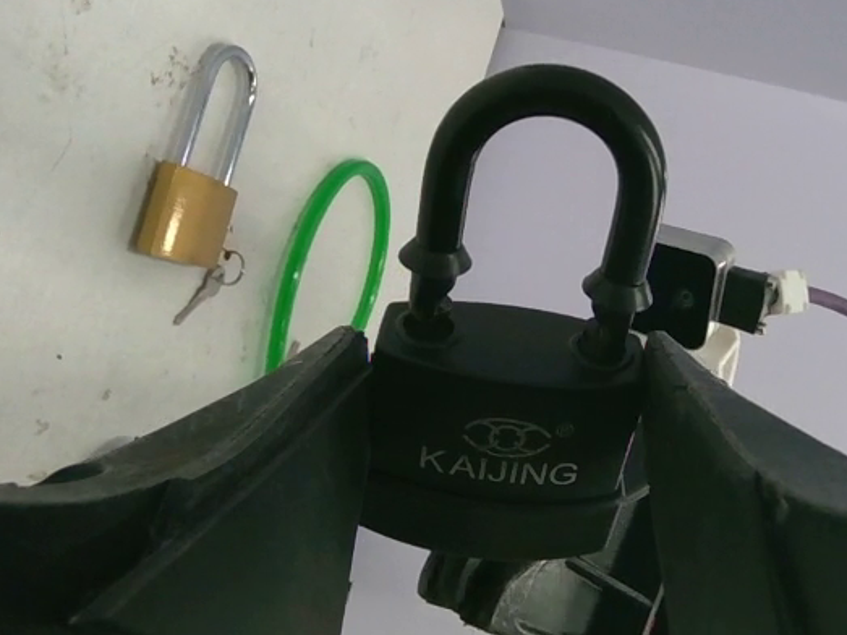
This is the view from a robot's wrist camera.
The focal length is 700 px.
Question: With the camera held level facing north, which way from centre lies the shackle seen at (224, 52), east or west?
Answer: west

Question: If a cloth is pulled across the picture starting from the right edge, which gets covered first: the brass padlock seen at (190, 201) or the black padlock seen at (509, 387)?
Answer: the black padlock

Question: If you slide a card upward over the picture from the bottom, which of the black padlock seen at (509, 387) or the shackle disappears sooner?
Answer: the black padlock

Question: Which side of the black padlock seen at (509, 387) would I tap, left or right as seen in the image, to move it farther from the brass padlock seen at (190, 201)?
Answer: left

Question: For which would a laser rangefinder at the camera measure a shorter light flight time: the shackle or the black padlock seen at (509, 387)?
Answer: the black padlock

